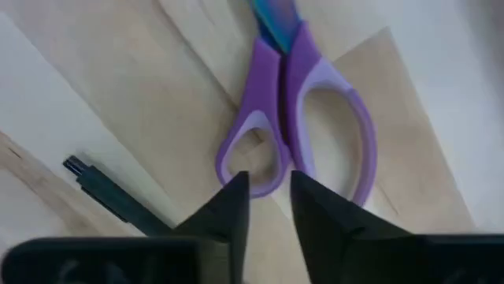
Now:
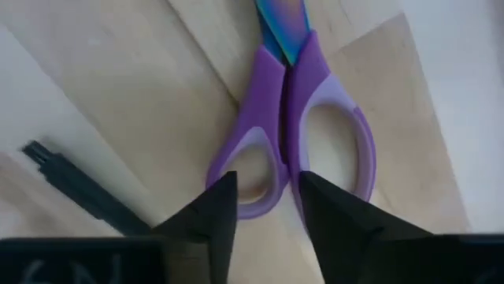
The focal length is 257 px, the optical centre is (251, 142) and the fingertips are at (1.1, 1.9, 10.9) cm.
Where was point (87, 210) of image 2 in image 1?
[117, 215]
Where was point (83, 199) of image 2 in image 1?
[113, 206]
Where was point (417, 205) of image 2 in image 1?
[420, 204]
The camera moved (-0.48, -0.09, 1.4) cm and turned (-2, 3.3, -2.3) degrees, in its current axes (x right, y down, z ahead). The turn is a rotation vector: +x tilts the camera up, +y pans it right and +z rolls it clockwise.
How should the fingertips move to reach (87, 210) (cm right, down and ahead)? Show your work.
Same point in image 1: (117, 215)
Lens distortion: small
Without the rotation = (117, 215) rotated by (2, -3.3, 2.3) degrees = (96, 202)
Parallax in x = 96 − 87 = 9 px, too small to triangulate
Estimated depth ≈ 11.1 cm
Right of the camera = (x − centre x) × depth ÷ focal length = (87 − 251) × 11.1 ÷ 257 = -7.1 cm
Down from the camera = (y − centre y) × depth ÷ focal length = (210 − 142) × 11.1 ÷ 257 = 2.9 cm
Offset = (right, down, depth) − fingertips = (-7.1, 2.9, 11.1) − (1.1, 1.9, 10.9) = (-8.2, 1.0, 0.2) cm
Between the fingers? no
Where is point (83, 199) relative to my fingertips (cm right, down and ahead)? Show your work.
Same point in image 1: (113, 206)
Lens distortion: small
Without the rotation = (113, 206) rotated by (2, -3.3, 2.3) degrees = (92, 193)
Parallax in x = 92 − 83 = 9 px, too small to triangulate
Estimated depth ≈ 10.9 cm
Right of the camera = (x − centre x) × depth ÷ focal length = (83 − 251) × 10.9 ÷ 257 = -7.1 cm
Down from the camera = (y − centre y) × depth ÷ focal length = (199 − 142) × 10.9 ÷ 257 = 2.4 cm
Offset = (right, down, depth) − fingertips = (-7.1, 2.4, 10.9) − (1.1, 1.9, 10.9) = (-8.2, 0.5, 0.0) cm
Between the fingers? no
